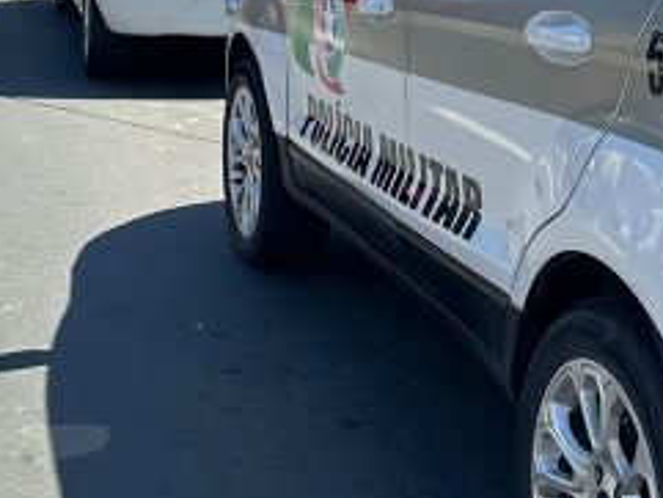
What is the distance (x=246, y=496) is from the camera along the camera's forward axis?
158 inches

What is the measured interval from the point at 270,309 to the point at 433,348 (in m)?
0.64

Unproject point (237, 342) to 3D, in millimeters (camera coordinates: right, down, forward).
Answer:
(-288, 288, 5115)

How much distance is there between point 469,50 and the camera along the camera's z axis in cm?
359

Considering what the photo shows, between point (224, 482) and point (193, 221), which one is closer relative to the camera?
point (224, 482)

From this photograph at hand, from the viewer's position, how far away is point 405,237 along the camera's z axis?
409 centimetres

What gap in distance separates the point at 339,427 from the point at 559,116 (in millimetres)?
1573

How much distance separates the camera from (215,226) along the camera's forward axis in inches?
253

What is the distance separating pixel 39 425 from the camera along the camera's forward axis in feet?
14.7

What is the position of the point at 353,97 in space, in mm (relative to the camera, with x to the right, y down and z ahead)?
(62, -421, 4487)

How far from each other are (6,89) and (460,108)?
5813 mm

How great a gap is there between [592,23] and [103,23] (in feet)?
20.8

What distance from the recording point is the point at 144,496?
4.02 m

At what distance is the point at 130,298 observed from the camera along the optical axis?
5.53 meters

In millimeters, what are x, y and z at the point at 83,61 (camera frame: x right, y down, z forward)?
(-1490, -1134, 9838)

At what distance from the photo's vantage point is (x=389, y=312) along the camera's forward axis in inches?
213

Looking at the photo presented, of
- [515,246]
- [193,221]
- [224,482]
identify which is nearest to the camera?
[515,246]

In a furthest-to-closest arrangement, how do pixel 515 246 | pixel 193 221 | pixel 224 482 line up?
pixel 193 221 → pixel 224 482 → pixel 515 246

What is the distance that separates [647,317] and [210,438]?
183cm

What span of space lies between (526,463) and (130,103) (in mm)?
5834

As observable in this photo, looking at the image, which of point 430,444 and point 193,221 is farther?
point 193,221

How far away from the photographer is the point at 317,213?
196 inches
